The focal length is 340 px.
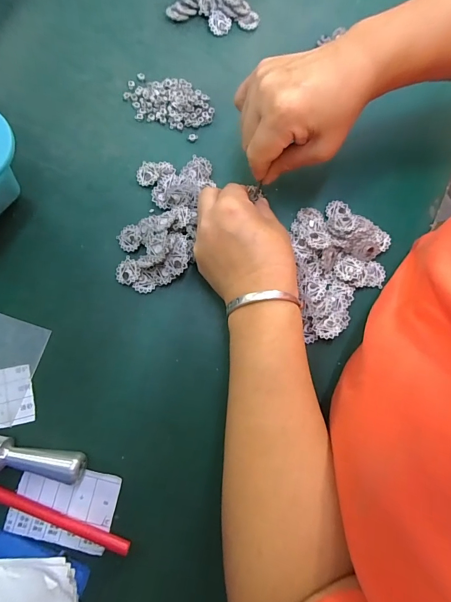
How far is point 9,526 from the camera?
0.819 feet

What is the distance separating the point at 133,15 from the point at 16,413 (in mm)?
414

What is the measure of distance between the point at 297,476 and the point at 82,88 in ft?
1.274

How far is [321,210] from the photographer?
0.317 m

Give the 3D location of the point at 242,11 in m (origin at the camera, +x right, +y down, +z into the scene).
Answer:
(0.017, -0.305, 0.351)

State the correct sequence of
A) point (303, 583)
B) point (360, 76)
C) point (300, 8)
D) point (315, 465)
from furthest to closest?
point (300, 8), point (360, 76), point (315, 465), point (303, 583)

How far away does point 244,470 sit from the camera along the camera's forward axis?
0.198 m

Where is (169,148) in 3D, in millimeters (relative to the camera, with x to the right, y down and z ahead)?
(-56, -148, 323)

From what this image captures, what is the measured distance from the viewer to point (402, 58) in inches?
9.24

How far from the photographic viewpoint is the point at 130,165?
0.317 m

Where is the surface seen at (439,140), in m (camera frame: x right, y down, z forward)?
(0.218, -0.165, 0.350)

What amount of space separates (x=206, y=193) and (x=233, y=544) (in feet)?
0.775

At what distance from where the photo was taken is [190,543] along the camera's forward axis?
0.258m

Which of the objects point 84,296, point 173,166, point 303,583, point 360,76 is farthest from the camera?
point 173,166

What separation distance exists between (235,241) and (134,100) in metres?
0.206

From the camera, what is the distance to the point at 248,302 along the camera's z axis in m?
0.234

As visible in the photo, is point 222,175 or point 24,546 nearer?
point 24,546

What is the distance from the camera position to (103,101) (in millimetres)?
330

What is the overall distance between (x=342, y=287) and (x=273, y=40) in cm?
27.8

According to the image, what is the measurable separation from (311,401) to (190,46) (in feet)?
1.208

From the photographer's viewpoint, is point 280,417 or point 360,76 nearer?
point 280,417

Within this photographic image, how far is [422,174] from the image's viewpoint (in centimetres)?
34.4
